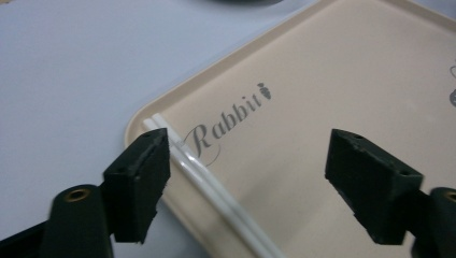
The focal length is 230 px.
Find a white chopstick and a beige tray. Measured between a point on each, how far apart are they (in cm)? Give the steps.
White chopstick: pixel (267, 247), depth ≈ 14.9 cm
Beige tray: pixel (352, 63), depth ≈ 24.8 cm
Gap in the image plane ≈ 18.1 cm
Depth gap = 24.8 - 14.9 = 9.9 cm
Total distance = sqrt(gap in the image plane^2 + depth gap^2) = sqrt(18.1^2 + 9.9^2) = 20.6 cm
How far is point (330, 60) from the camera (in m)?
0.249
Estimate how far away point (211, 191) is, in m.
0.167
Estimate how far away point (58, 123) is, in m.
0.194
